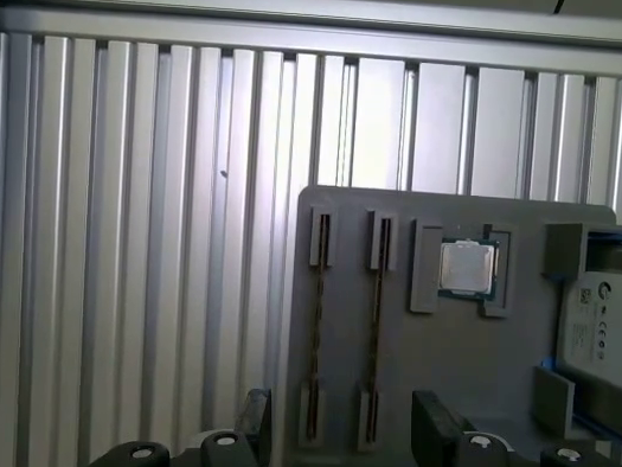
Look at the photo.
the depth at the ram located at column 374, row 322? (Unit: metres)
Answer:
0.292
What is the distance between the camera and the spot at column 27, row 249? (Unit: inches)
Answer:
11.7
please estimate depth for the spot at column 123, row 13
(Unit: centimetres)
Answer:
30.1
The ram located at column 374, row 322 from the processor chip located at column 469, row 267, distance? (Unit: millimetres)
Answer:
68
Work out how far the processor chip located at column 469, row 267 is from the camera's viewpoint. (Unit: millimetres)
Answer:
289
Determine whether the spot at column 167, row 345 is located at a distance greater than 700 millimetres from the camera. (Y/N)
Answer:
N.
